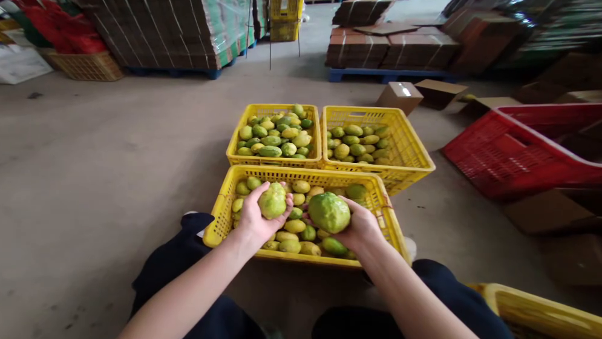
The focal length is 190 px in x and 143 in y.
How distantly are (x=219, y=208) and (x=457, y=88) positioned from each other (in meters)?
1.929

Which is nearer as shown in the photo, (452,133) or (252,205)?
(252,205)

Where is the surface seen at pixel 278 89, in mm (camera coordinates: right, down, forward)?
(-203, -898, 1629)

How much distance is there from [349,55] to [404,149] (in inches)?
49.35

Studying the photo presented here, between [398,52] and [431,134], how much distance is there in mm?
828

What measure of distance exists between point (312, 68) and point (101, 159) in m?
2.056

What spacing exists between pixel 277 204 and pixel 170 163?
0.939m

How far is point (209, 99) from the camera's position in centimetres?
145.3

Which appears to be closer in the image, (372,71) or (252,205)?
(252,205)

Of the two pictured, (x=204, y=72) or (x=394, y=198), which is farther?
(x=204, y=72)

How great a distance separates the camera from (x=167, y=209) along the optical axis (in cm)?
71.5

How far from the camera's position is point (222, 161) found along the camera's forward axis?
3.217ft

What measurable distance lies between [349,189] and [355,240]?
442 mm

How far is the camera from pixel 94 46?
130.8 centimetres

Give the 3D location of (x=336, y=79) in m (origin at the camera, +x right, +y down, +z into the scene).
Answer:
(0.267, -0.992, 1.722)

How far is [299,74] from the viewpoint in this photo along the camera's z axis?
73.27 inches

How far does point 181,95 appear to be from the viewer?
148.7 cm

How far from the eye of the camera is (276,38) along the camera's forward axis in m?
2.592

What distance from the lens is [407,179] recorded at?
81.7 centimetres

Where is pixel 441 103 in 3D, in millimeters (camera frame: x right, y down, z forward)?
(949, -615, 1648)

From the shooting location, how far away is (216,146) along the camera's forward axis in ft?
3.550

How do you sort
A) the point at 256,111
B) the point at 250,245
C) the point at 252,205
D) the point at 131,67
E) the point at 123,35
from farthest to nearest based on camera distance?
the point at 131,67 > the point at 123,35 > the point at 256,111 > the point at 252,205 > the point at 250,245

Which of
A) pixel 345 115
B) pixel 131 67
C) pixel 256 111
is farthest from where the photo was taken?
pixel 131 67
